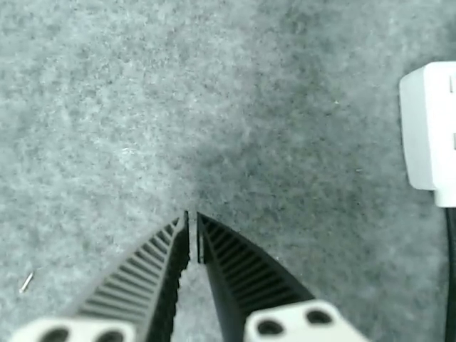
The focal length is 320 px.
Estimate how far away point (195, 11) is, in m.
0.146
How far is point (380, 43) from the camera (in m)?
0.143
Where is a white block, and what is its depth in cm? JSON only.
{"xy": [427, 128], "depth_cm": 12.3}
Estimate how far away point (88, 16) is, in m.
0.148
